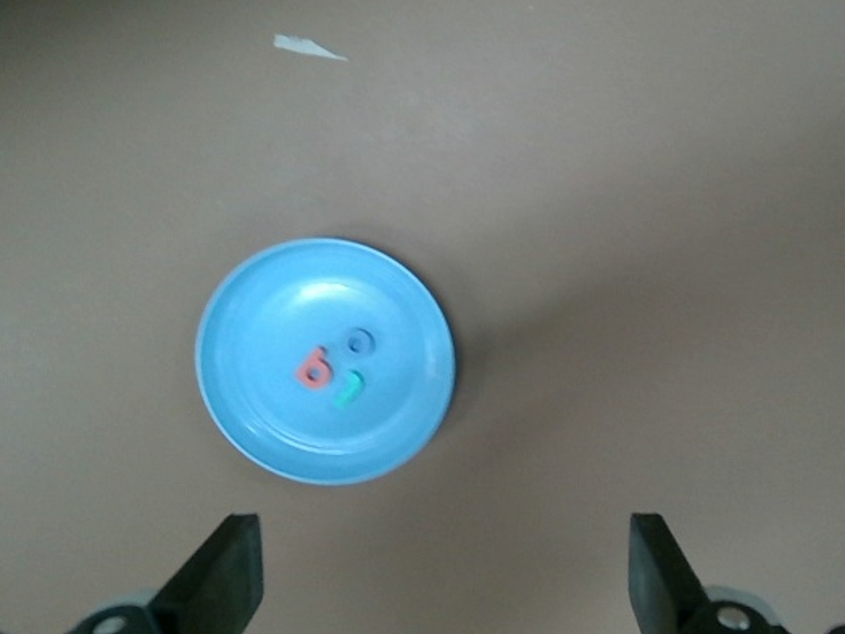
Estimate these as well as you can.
**Question:** need width of the blue plate at (326, 365)
**Answer:** 7.8 in

**Question:** depth from camera for the blue plate at (326, 365)
**Answer:** 19.6 in

